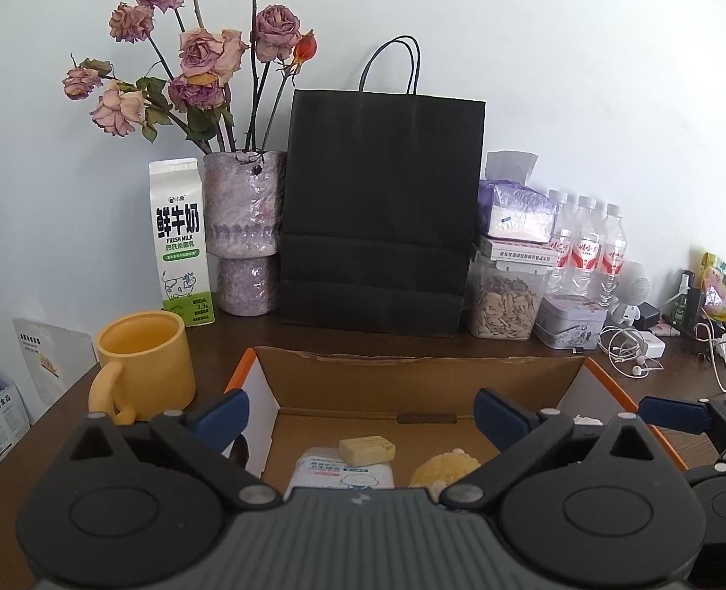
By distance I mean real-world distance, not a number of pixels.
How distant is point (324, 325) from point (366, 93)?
32.3cm

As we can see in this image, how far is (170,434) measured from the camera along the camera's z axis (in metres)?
0.08

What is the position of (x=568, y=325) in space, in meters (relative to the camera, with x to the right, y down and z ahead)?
(0.299, 0.042, 0.451)

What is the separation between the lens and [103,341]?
0.27 meters

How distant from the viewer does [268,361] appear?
292mm

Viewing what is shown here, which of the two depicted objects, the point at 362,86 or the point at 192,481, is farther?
the point at 362,86

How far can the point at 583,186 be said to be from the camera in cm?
50.6

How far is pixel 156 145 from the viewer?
20.55 inches

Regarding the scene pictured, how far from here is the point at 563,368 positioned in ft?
1.00

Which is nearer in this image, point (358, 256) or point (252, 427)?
point (252, 427)

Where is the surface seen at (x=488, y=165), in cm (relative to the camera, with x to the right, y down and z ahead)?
(19.3, -20.1, 49.7)

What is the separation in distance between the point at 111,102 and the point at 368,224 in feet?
1.20

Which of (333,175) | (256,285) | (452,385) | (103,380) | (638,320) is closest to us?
(103,380)

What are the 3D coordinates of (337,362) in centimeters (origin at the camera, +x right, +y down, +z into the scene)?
(-2.2, 5.7, 29.4)

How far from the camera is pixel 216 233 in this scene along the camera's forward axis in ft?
1.48

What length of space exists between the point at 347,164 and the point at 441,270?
184 millimetres

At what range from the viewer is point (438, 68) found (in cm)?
46.3

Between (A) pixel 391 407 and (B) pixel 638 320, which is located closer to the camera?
(A) pixel 391 407

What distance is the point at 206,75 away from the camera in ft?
1.00

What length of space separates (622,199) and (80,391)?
0.87 m

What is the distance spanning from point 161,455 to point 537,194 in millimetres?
458

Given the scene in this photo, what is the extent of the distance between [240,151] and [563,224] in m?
0.50

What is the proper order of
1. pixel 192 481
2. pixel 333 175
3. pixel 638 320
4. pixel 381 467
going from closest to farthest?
1. pixel 192 481
2. pixel 381 467
3. pixel 333 175
4. pixel 638 320
